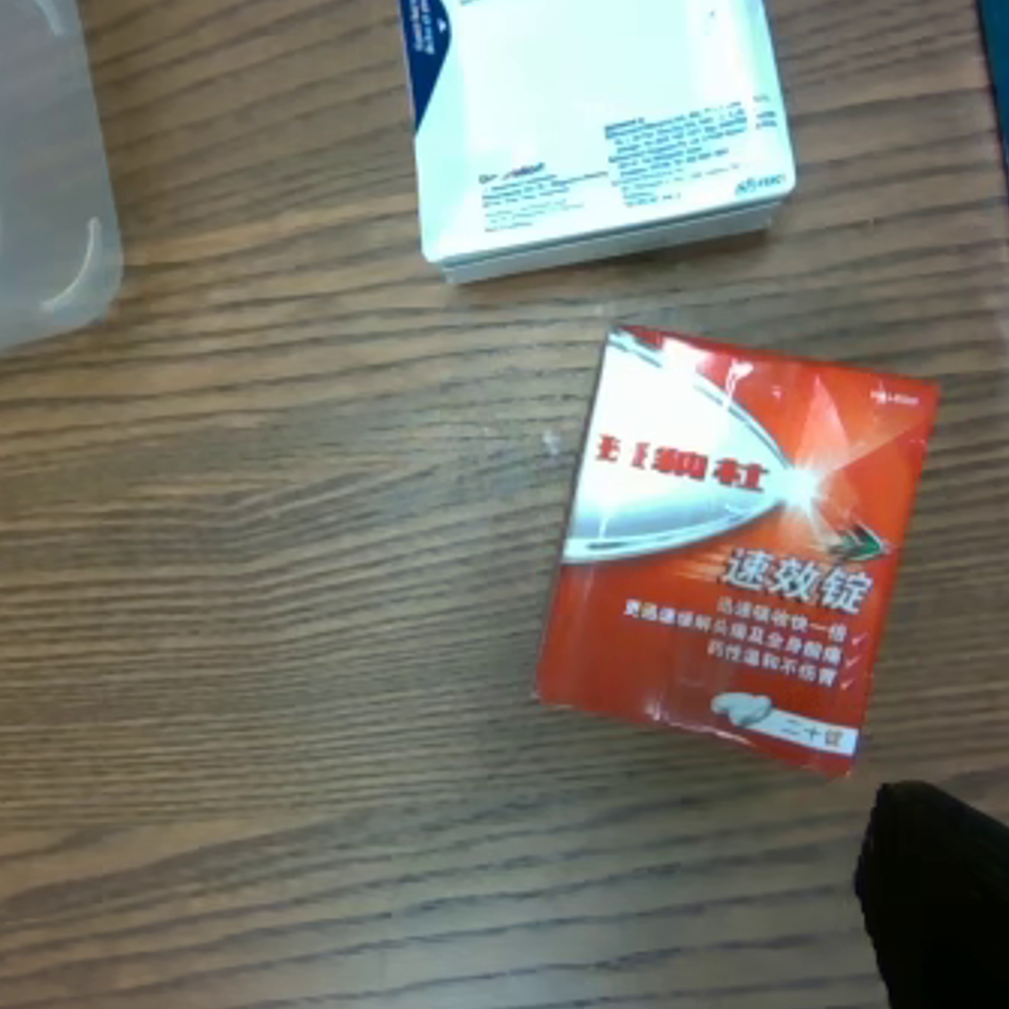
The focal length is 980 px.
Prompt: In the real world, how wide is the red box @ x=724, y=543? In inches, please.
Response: About 2.7 in, judging by the image.

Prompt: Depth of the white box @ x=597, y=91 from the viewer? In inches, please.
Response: 8.2 in, roughly.

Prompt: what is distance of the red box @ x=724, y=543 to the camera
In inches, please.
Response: I'd say 8.3 in.

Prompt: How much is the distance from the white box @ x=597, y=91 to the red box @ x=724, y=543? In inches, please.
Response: Around 4.0 in.

